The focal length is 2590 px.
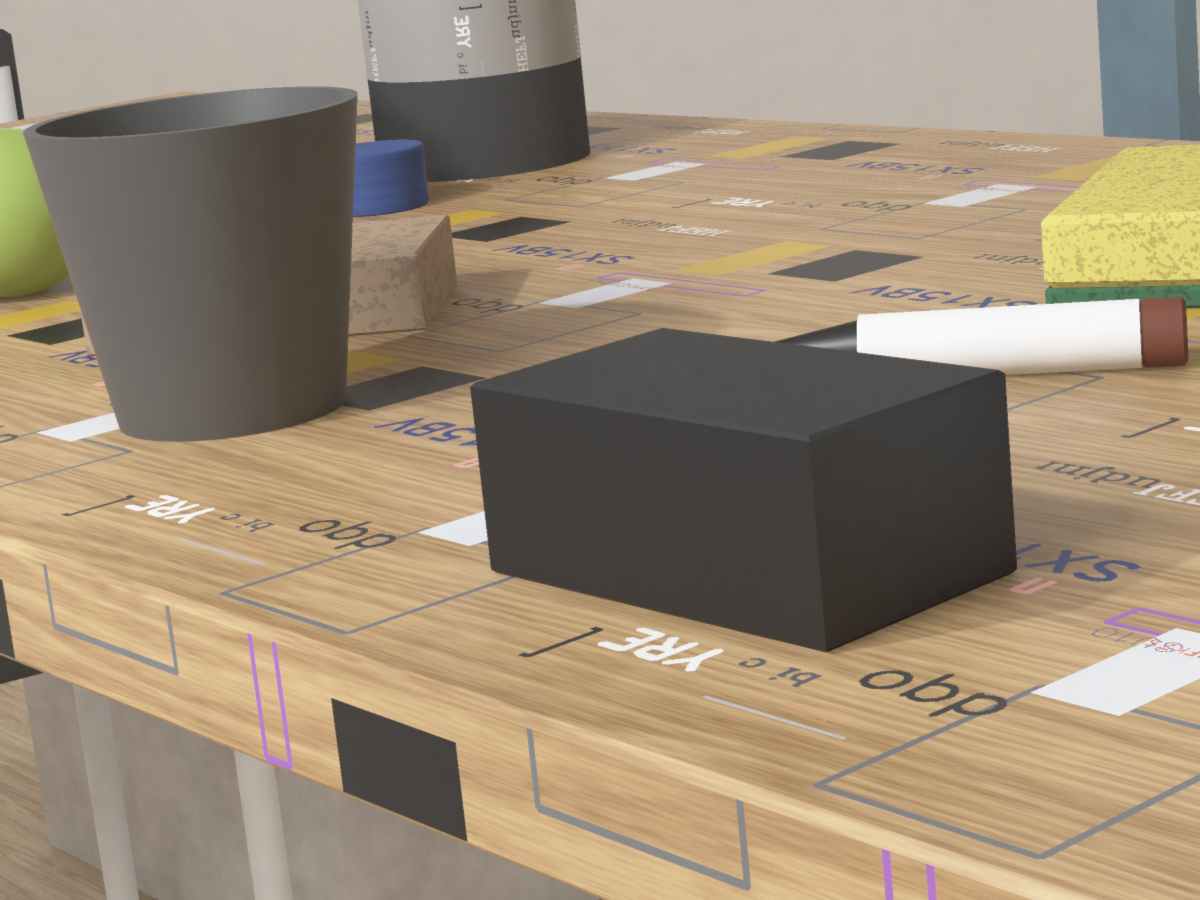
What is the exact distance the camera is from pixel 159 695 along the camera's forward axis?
52.8 cm

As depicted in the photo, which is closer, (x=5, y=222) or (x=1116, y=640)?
(x=1116, y=640)

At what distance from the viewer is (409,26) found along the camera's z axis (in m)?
1.02

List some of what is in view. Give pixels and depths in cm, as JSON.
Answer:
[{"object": "marker", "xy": [1023, 336], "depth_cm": 61.5}, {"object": "box", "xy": [749, 482], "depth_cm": 44.7}]

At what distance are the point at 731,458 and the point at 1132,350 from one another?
0.19 metres

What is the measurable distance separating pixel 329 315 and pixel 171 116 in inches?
3.20

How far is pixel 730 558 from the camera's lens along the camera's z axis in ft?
1.50

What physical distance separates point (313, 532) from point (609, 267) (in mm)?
282

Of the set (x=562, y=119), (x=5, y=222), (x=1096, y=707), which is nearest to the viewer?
(x=1096, y=707)

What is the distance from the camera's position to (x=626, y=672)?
1.460 feet

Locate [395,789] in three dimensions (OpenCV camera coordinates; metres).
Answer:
(-0.037, 0.061, 0.466)

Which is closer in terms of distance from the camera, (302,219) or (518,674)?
(518,674)

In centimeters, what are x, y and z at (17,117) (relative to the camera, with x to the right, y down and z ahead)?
(-48.4, -27.6, 215.2)

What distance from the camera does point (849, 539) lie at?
444mm

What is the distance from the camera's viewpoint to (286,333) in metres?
0.64

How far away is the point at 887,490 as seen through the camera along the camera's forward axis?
0.45m

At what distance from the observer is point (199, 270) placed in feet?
2.05

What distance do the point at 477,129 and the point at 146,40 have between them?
2.64 metres
